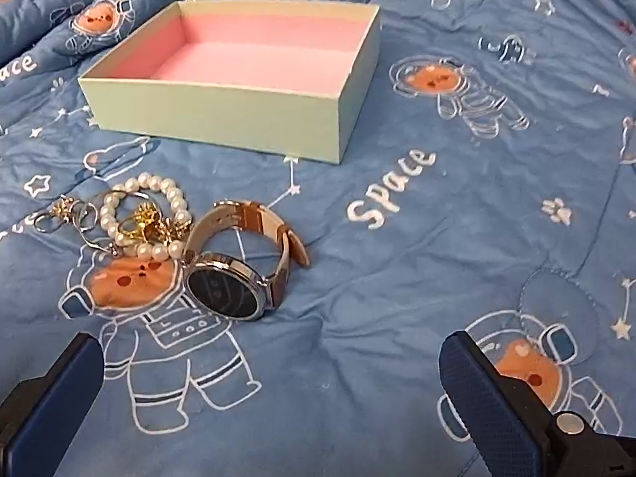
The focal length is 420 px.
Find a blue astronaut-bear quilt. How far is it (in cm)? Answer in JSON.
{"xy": [576, 171], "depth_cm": 22.0}
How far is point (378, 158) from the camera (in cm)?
24.9
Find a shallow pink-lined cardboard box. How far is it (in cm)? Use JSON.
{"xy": [275, 76], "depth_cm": 32.9}
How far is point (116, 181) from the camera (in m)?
0.265
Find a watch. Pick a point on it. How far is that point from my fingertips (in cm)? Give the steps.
Where the fingertips would meet: pixel (271, 329), depth ≈ 12.9 cm
Watch: pixel (222, 284), depth ≈ 18.1 cm
Forward = object depth − fingertip depth = 18.1 − 12.9 = 5.2 cm
Right of the fingertips ≈ -2.1 cm
Down from the fingertips ≈ -0.6 cm
Straight-line distance = √(forward² + right² + down²) = √(5.2² + (-2.1)² + (-0.6)²) = 5.6 cm
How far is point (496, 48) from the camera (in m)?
0.331
